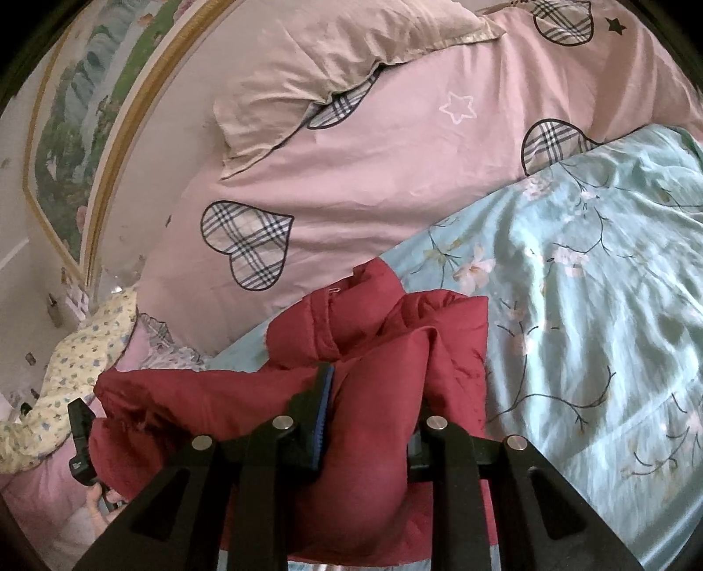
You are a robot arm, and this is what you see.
how far is it the point at (526, 337) to the point at (523, 394)
(1) 12.6cm
(2) 25.2cm
(3) 6.3cm
-> (3) 6.3cm
Depth reading at the point at (358, 212)?
(1) 197.5cm
(2) 20.2cm
(3) 43.2cm
(4) 92.3cm
-> (3) 43.2cm
Tell me how far it is between the point at (374, 215) and the point at (139, 322).
(1) 86.8cm
(2) 134.3cm
-> (1) 86.8cm
Taking depth into account, what's the distance between the point at (358, 212) and the point at (552, 320)?
(1) 69.8cm
(2) 147.2cm
(3) 33.1cm
-> (3) 33.1cm
Of the point at (526, 337) and the point at (139, 322), which one is farther from the camera?
(1) the point at (139, 322)
(2) the point at (526, 337)
-> (1) the point at (139, 322)
